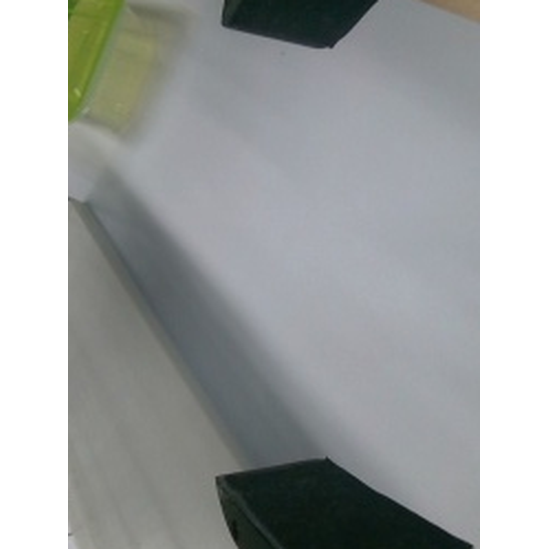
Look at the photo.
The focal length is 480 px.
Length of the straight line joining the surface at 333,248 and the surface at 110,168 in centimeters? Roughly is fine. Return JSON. {"answer_cm": 23}
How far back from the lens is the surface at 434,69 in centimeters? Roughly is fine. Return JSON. {"answer_cm": 25}
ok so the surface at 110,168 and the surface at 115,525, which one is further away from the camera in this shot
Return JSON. {"answer": "surface at 110,168"}
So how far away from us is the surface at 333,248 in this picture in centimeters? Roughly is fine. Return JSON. {"answer_cm": 27}
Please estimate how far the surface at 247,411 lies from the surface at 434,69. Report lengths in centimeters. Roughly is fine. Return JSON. {"answer_cm": 21}
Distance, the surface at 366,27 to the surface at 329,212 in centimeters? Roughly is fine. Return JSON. {"answer_cm": 11}
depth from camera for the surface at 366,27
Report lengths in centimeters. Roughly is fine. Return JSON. {"answer_cm": 28}
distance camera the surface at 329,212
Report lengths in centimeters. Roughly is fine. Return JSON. {"answer_cm": 27}
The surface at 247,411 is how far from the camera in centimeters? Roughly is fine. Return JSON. {"answer_cm": 28}
